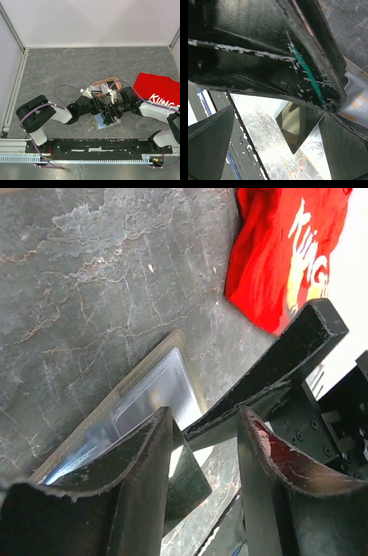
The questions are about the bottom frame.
To line the gripper up with the dark card at (193, 475), it needs to move 0.6 centimeters left.
